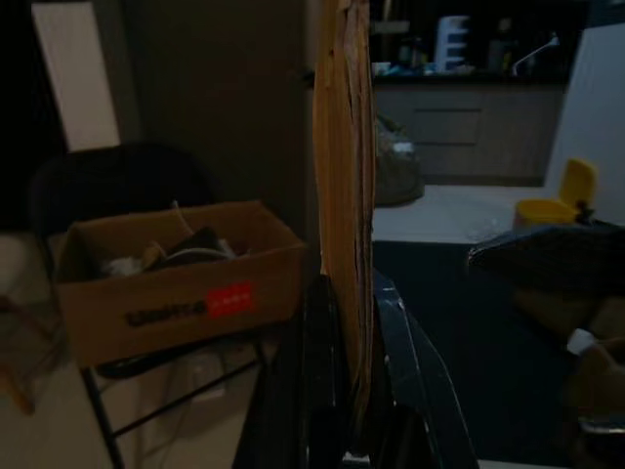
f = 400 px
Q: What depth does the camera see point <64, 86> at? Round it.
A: around 95 cm
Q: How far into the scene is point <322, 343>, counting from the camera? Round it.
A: around 7 cm
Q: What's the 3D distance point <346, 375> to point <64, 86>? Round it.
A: around 112 cm
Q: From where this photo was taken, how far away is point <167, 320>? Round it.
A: around 74 cm
